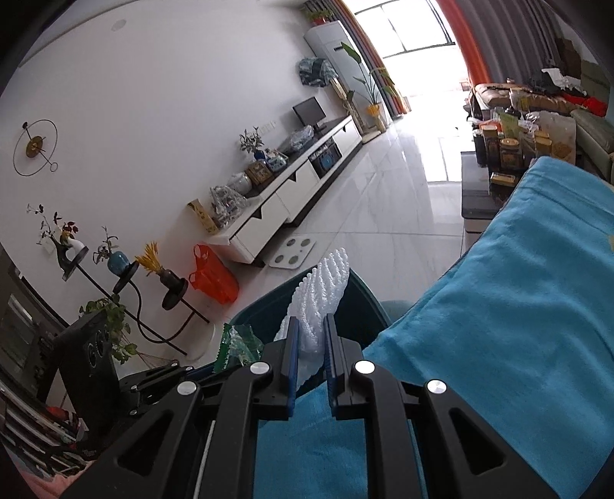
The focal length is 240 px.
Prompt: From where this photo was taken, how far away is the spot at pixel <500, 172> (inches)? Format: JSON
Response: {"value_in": 23.4}

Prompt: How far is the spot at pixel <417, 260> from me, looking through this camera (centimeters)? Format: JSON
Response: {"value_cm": 107.5}

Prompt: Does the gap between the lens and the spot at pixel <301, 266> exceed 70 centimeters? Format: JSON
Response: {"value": true}

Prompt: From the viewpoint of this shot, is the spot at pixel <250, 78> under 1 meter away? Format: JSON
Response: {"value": false}

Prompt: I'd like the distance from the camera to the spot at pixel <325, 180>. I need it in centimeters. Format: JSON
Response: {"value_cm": 203.8}

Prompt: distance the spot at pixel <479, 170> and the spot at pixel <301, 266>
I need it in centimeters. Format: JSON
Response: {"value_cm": 111.3}

